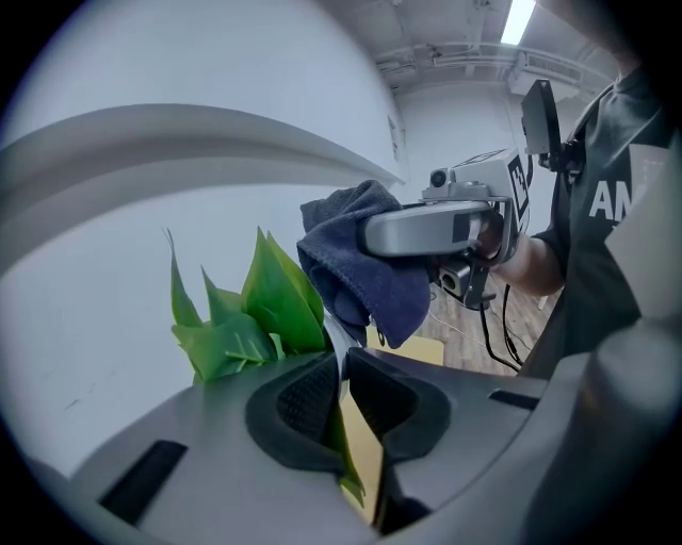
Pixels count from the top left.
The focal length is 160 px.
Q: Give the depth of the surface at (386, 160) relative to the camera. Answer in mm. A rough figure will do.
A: It's roughly 1357 mm from the lens.
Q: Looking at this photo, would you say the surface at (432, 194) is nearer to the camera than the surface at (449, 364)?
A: Yes.
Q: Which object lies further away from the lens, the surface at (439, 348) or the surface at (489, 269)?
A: My answer is the surface at (439, 348).
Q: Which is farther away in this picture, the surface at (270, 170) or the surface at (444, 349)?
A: The surface at (444, 349) is more distant.
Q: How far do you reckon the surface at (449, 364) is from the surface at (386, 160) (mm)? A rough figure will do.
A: Close to 1901 mm.
